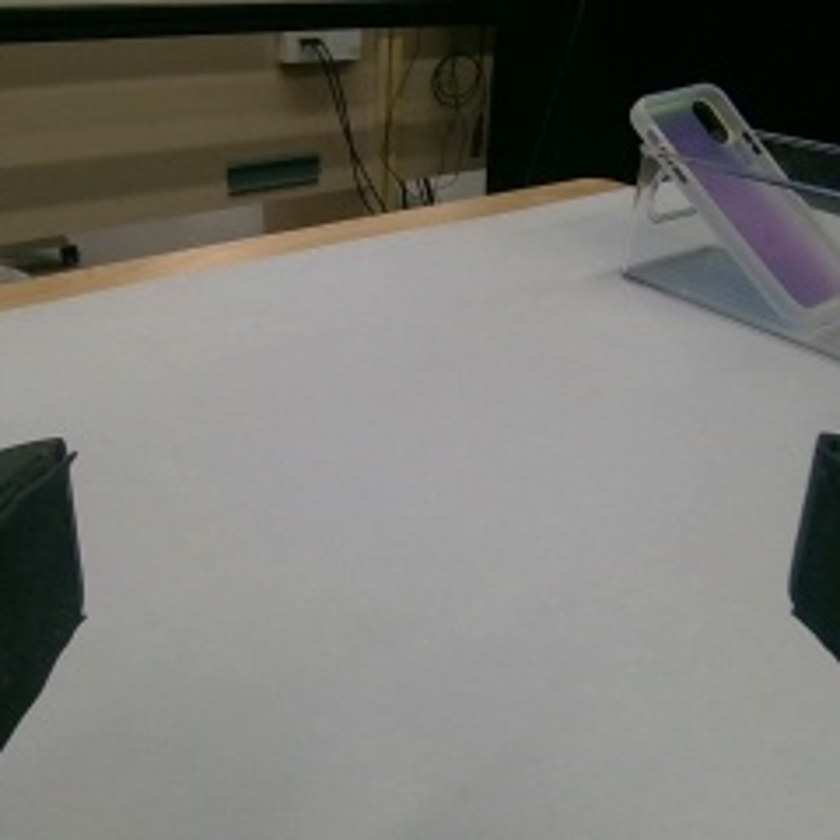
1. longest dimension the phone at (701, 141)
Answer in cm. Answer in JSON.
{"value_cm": 15.5}
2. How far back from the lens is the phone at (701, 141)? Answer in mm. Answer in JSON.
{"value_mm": 412}
